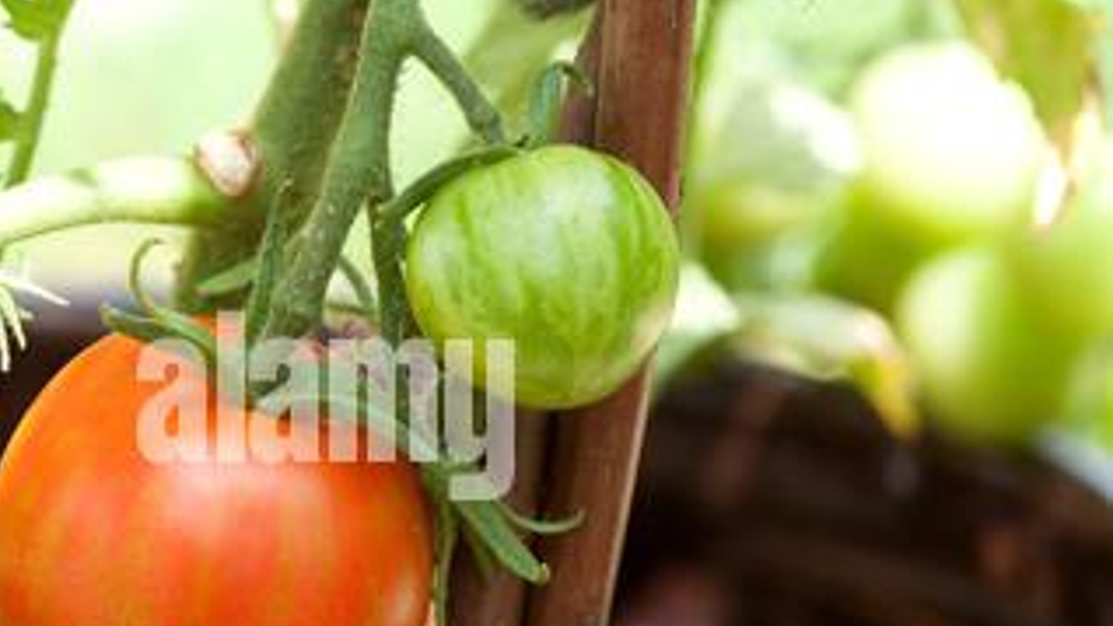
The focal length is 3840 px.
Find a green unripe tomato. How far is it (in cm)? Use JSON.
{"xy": [547, 271], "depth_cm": 53.3}
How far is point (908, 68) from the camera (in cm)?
96.3
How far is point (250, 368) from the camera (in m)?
0.560
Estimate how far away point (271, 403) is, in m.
0.560
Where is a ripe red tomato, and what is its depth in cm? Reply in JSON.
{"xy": [197, 578], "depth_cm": 55.4}
